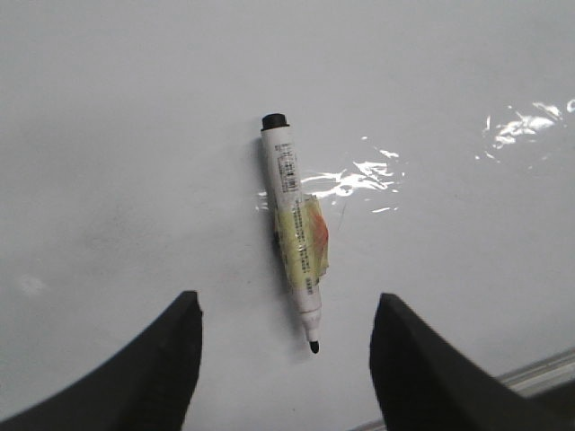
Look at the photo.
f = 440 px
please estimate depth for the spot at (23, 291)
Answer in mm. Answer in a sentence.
The spot at (23, 291) lies at roughly 238 millimetres from the camera.

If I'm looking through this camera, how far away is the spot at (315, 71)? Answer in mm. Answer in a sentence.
The distance between the camera and the spot at (315, 71) comes out to 243 millimetres.

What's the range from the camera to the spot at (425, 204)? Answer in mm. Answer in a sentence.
The depth of the spot at (425, 204) is 263 millimetres.

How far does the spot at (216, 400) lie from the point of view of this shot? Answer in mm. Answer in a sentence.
Seen from the camera, the spot at (216, 400) lies at a depth of 259 millimetres.

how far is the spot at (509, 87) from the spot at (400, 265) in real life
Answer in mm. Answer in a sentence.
A straight line from the spot at (400, 265) to the spot at (509, 87) would be 123 millimetres long.

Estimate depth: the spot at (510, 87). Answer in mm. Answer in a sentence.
In camera coordinates, the spot at (510, 87) has a depth of 263 millimetres.

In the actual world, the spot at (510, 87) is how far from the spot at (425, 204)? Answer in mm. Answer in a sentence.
The vector from the spot at (510, 87) to the spot at (425, 204) has a length of 84 millimetres.

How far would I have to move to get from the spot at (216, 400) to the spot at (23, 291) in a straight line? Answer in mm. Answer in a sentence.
Taking depth into account, the spot at (216, 400) and the spot at (23, 291) are 122 millimetres apart.

